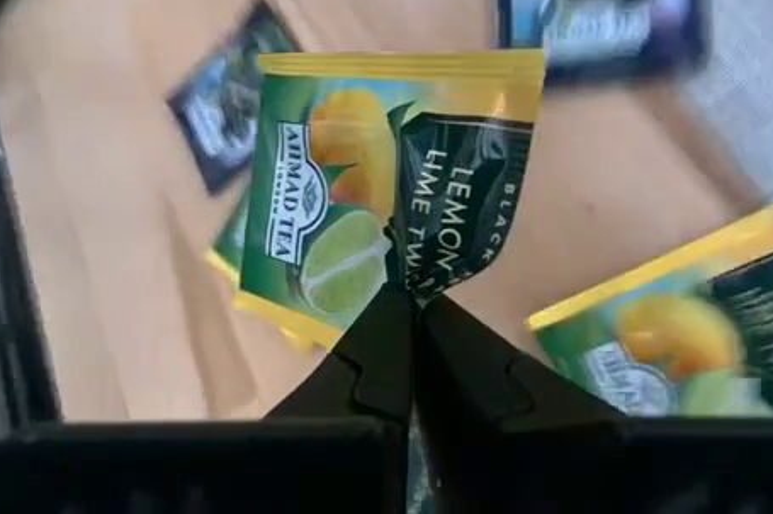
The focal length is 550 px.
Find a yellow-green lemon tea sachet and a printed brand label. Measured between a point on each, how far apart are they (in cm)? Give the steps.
Yellow-green lemon tea sachet: at (393, 146), depth ≈ 11.2 cm
Printed brand label: at (298, 199), depth ≈ 12.5 cm
Gap in the image plane ≈ 2.4 cm
Depth gap = 12.5 - 11.2 = 1.3 cm
Distance = √(gap in the image plane² + depth gap²) = √(2.4² + 1.3²) = 2.7 cm
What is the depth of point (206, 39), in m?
0.29
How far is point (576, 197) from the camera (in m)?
0.18
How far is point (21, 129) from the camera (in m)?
0.37
